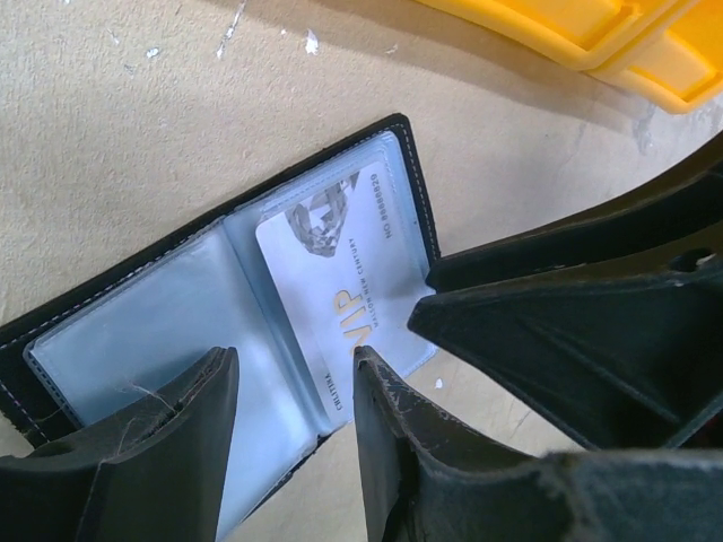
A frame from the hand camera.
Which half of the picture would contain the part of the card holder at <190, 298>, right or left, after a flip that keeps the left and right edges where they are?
left
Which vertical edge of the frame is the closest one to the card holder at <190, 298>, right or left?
left
